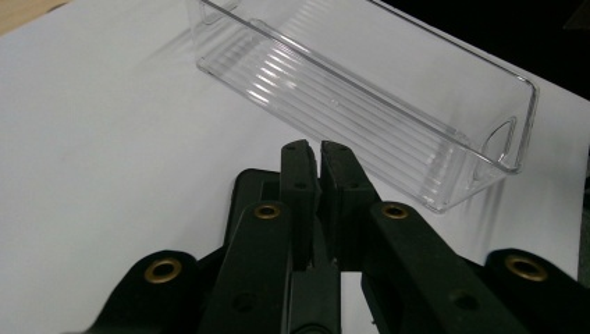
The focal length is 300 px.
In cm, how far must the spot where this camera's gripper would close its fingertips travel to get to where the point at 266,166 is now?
12.9

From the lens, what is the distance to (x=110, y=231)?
0.195 meters

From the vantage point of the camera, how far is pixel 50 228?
19.0cm

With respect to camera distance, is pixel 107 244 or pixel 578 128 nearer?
pixel 107 244

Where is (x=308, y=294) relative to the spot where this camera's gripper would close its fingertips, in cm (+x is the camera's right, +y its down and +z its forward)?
(-0.2, 7.7, 7.5)

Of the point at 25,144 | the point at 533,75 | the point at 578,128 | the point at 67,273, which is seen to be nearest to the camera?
the point at 67,273

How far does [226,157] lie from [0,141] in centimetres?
15.6

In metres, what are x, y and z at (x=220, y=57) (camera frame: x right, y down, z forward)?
(-0.070, -0.102, 0.281)

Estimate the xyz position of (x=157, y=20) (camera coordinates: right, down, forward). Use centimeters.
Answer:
(-13.5, -14.5, 29.5)

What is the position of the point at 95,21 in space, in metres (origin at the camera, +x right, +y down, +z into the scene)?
(-0.188, -0.137, 0.281)

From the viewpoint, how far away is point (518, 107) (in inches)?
8.72

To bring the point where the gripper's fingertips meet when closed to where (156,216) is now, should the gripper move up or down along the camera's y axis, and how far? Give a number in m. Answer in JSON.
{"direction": "down", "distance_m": 0.031}

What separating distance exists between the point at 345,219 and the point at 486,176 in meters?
0.177

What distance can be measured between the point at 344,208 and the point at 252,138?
0.625ft

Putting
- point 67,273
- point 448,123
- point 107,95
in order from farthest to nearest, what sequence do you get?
point 448,123 → point 107,95 → point 67,273

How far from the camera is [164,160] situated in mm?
225

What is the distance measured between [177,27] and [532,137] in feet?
1.216

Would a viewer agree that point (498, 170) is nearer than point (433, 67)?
Yes

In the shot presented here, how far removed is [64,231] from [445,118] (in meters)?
0.323

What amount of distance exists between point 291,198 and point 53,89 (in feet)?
0.877

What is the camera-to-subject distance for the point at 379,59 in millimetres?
320

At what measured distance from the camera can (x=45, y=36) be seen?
26.3 centimetres

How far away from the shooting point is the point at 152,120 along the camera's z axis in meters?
0.240

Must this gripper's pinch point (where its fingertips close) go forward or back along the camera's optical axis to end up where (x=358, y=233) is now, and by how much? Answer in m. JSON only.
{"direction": "back", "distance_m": 0.045}

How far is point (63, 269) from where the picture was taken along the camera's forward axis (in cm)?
18.0

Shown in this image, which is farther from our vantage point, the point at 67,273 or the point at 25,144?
the point at 25,144

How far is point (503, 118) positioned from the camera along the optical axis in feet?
0.774
